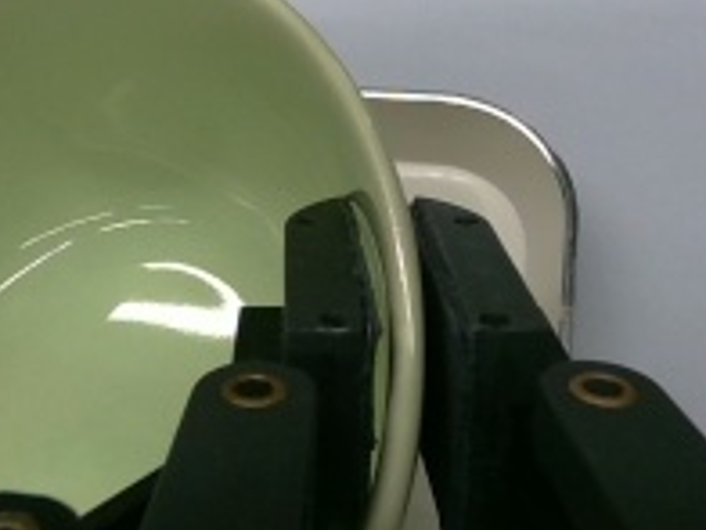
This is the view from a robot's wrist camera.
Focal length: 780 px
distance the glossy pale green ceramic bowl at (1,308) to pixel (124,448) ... 43 mm
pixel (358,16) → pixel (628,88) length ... 73 mm
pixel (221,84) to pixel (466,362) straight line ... 77 mm
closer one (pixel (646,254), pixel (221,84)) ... Pixel (221,84)
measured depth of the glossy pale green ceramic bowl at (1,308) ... 167 mm
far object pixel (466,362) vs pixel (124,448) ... Pixel (124,448)
